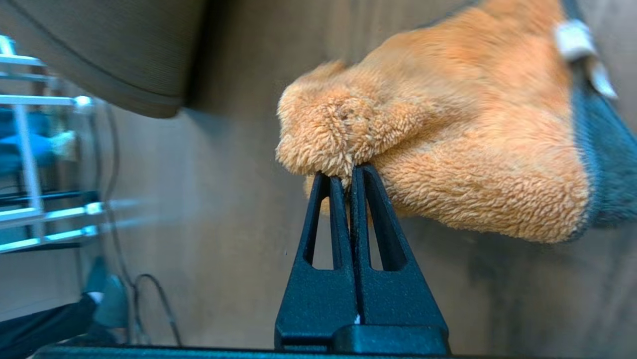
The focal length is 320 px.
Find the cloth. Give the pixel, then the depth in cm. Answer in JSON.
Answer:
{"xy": [448, 124], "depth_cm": 13.7}

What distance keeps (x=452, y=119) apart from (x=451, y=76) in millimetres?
20

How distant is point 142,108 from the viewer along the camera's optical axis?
354 mm

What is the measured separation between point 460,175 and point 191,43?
0.310 meters

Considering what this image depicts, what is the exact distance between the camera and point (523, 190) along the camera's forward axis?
0.402 ft

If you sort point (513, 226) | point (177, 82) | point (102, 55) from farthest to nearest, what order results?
point (177, 82) > point (102, 55) > point (513, 226)

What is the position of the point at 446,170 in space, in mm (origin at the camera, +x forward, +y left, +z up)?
(130, -51, 4)

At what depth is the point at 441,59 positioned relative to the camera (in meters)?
0.143

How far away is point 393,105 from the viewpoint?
0.133 meters

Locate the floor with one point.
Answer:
[223, 209]

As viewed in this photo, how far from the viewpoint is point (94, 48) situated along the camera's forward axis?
265 mm

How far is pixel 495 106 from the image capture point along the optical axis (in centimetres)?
13.6

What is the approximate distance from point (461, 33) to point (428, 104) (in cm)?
4.0

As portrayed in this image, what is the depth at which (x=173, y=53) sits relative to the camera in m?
0.319

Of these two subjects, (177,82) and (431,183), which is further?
(177,82)

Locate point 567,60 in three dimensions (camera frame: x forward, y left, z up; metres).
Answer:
(0.131, -0.102, 0.050)

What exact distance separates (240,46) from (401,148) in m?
0.246

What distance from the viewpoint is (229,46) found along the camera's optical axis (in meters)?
0.331

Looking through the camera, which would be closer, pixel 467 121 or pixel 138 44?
pixel 467 121
